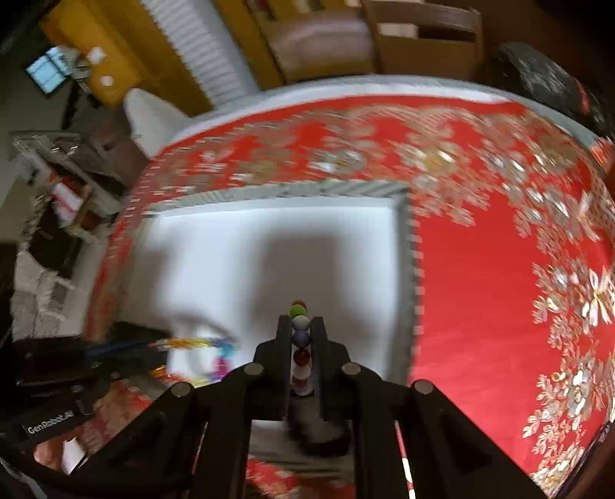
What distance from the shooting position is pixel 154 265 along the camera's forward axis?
280mm

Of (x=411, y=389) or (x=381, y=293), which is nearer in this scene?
(x=411, y=389)

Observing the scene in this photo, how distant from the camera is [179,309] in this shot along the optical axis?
0.23 m

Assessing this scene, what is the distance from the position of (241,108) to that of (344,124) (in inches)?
10.18

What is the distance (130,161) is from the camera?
80.7 cm

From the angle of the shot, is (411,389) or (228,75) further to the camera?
(228,75)

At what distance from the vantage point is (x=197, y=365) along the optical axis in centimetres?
20.0

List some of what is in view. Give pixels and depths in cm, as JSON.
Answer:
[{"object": "white tray", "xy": [269, 246], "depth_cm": 23.0}, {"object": "white chair", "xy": [154, 115], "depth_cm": 63.0}]

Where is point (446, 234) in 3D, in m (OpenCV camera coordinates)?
(0.136, -0.025, 0.181)

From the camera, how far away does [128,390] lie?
0.712 feet

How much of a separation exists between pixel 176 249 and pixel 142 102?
0.76 meters

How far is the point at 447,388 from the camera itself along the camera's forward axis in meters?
0.13

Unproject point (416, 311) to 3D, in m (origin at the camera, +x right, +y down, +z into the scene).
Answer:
(0.077, 0.032, 0.136)

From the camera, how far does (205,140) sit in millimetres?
388

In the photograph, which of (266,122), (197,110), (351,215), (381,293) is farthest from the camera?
(197,110)

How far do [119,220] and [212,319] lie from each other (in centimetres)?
36.6

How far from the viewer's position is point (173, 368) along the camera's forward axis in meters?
0.21

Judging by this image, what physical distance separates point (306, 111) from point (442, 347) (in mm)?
369
